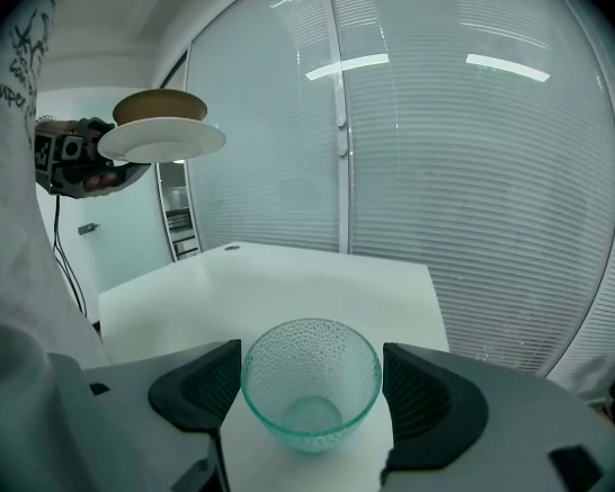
Say which is nearer to the lens: point 248,410 or point 368,149.
=> point 248,410
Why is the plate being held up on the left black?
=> The plate held up on the left is white, not black.
point 445,253 vs point 238,195, which is further away
=> point 238,195
What's the straight distance from point 427,253 over to the white bench at 285,293?
=> 45.7 cm
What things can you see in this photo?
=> I can see a clear greenish textured bowl between two dark gripper fingers, a white table, a white plate with a round brown item on it held by a person's gripper device, glass partitions with blinds, and a door.
How far does the white bench at 285,293 lie from the point of view of this shot?
=> 33.6 cm
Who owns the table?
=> Can't tell from the photo.
